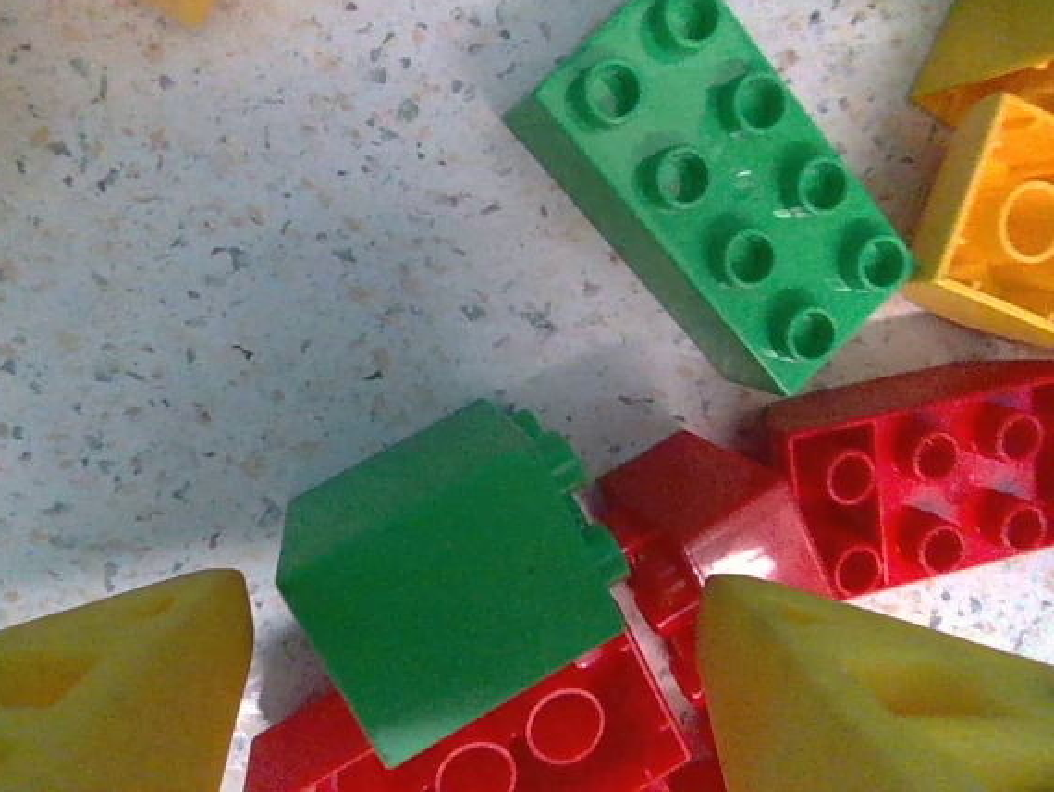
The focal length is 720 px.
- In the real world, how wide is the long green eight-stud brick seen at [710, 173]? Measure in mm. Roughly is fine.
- 35 millimeters
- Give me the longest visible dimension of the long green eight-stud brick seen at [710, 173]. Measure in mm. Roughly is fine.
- 63 millimeters
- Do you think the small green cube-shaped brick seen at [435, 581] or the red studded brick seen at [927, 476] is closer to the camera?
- the small green cube-shaped brick
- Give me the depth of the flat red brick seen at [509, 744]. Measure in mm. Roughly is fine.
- 112 millimeters
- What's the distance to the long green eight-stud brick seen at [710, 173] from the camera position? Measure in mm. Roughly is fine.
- 104 millimeters
